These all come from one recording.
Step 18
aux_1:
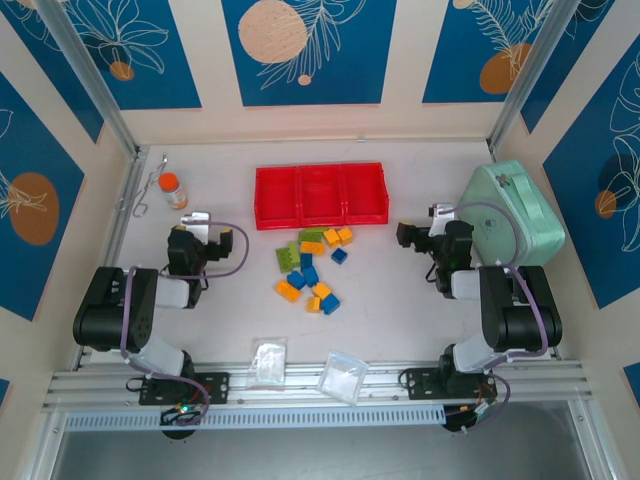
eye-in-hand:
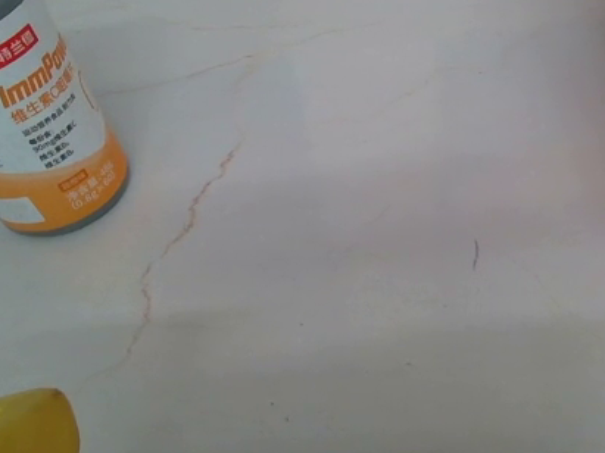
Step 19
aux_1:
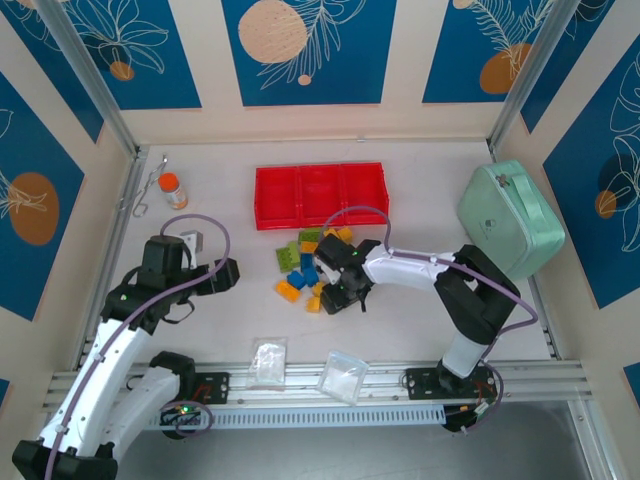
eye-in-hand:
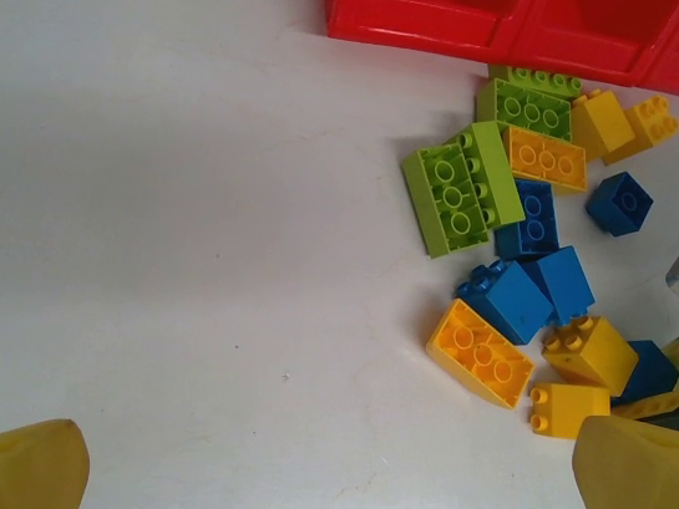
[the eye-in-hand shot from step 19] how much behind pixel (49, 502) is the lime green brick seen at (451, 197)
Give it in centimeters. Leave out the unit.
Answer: 21.6
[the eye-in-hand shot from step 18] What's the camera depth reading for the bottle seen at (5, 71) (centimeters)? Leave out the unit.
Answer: 18.0
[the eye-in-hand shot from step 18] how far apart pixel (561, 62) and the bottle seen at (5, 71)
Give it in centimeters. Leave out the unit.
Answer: 21.7
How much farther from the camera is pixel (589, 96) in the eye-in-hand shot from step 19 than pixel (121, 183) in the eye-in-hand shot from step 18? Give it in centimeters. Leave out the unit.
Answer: 11.1
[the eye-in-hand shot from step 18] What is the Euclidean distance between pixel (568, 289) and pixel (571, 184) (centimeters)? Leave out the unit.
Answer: 4.5
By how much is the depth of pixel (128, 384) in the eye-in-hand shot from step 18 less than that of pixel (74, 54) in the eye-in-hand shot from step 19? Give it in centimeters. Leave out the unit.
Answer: 6.1
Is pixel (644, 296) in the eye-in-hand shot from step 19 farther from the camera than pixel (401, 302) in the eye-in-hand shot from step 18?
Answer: yes
